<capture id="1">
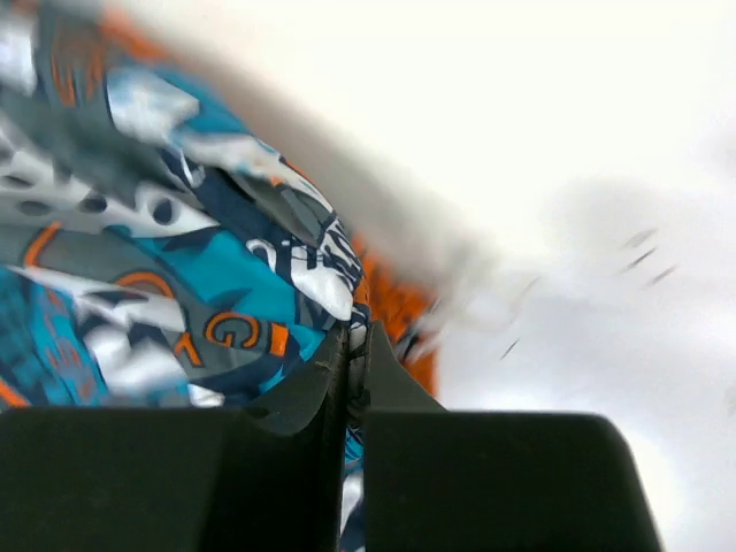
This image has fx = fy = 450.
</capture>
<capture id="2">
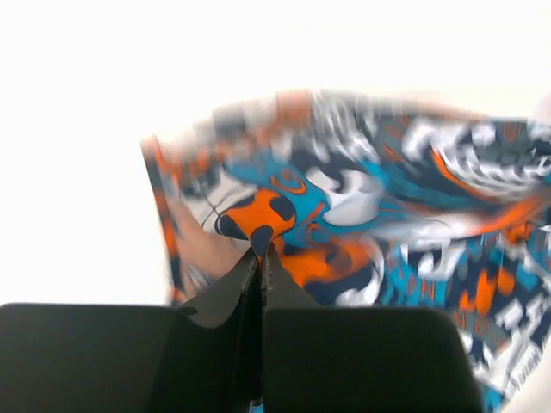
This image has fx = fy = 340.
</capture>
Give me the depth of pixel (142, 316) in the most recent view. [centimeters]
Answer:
Pixel (142, 316) in the most recent view sits about 3.4 centimeters away.
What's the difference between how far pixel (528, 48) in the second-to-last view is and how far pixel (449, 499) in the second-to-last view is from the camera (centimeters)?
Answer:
It's 19.9 centimeters deeper.
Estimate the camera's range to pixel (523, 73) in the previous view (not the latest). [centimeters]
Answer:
The camera is 23.0 centimeters from pixel (523, 73) in the previous view (not the latest).
